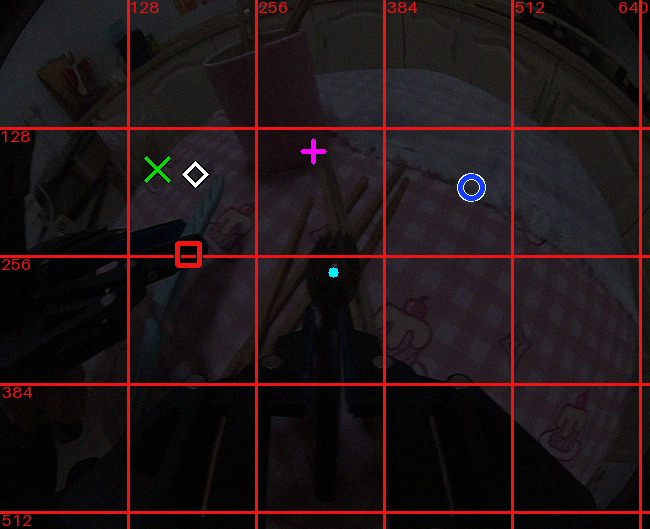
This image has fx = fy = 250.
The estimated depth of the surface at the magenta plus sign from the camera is 20.4 cm.
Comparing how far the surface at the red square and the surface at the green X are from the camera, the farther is the surface at the green X.
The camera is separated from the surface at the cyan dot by 13.0 cm.
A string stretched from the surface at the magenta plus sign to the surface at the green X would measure 21.9 cm.
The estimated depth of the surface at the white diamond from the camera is 23.1 cm.
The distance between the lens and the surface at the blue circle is 16.4 cm.
